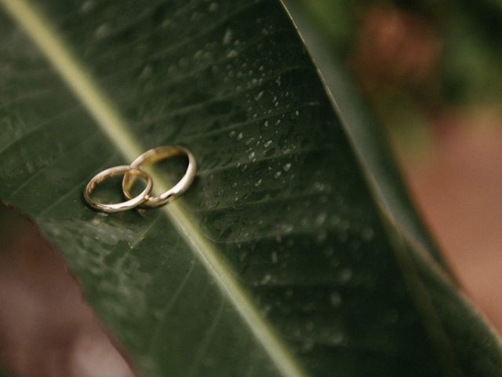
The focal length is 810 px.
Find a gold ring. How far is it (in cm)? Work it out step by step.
Position in the image: (155, 158)
Edge pixels: (124, 194), (194, 157)
Span in the image = √((194 − 124)² + (194 − 157)²) = 79 px
Real span ≈ 2.2 cm
Distance from the camera = focal length × real span / span in the image = 810 × 2.2 / 79 = 22.6 cm
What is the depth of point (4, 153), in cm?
22.0
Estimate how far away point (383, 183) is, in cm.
29.3
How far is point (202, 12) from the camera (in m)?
0.23
